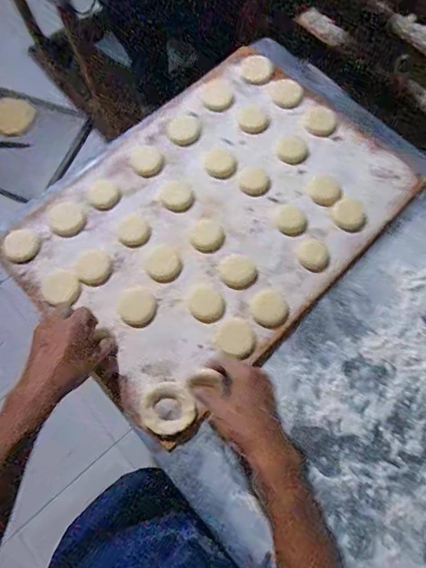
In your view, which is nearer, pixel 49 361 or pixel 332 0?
pixel 49 361

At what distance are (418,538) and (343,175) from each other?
0.512 meters

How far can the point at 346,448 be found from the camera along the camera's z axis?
487 mm

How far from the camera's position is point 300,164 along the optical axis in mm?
622

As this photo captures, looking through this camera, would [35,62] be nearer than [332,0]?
Yes

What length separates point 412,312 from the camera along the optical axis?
53.8 centimetres

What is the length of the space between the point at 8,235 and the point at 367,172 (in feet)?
1.884

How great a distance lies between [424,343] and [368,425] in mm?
141

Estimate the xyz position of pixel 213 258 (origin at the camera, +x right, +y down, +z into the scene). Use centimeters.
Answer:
(0.1, -3.8, 57.6)

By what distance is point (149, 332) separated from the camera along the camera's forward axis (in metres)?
0.543

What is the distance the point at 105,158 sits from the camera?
2.106 ft

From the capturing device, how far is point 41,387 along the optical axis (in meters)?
0.436

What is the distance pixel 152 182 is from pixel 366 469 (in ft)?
1.699

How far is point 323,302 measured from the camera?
1.780 feet

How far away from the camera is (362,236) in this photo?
571mm

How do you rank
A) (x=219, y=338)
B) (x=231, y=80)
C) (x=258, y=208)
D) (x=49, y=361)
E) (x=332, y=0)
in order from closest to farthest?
(x=49, y=361), (x=219, y=338), (x=258, y=208), (x=231, y=80), (x=332, y=0)

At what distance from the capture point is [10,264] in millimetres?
581

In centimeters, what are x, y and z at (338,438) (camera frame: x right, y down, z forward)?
(16.5, 20.2, 49.1)

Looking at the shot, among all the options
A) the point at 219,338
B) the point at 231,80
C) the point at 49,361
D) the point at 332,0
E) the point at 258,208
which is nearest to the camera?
the point at 49,361

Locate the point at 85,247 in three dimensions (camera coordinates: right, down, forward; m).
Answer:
(-0.192, -0.055, 0.590)

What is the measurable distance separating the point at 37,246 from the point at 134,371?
0.804 feet

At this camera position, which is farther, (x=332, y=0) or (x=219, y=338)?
(x=332, y=0)

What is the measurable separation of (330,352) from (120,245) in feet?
1.144
